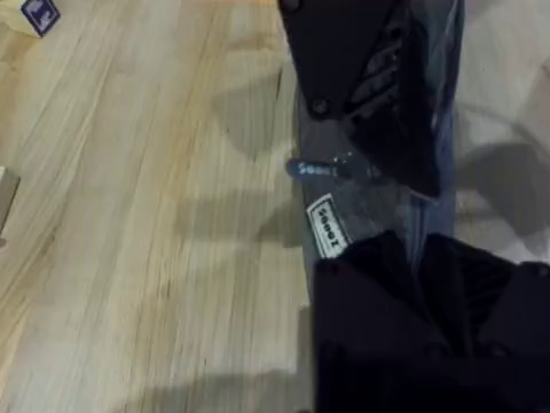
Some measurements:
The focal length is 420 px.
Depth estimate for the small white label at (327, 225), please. 20cm.
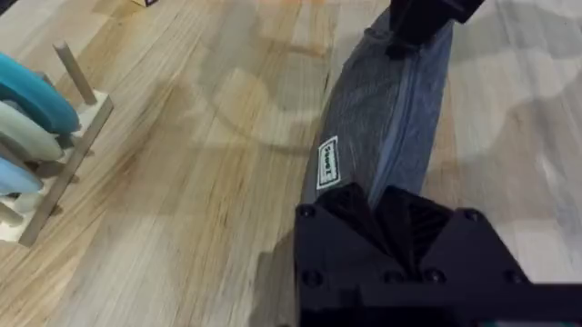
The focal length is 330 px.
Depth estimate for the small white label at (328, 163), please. 23cm.
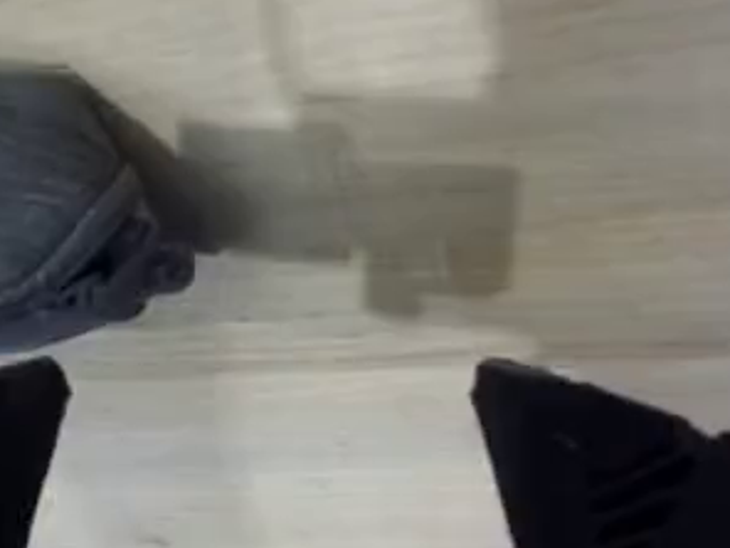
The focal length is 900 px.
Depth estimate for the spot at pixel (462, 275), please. 28cm.
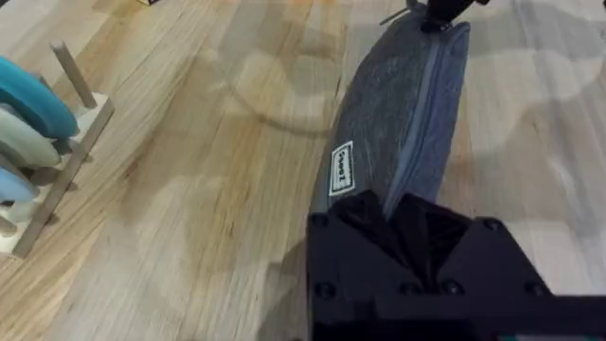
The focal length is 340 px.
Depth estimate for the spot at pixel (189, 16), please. 35cm.
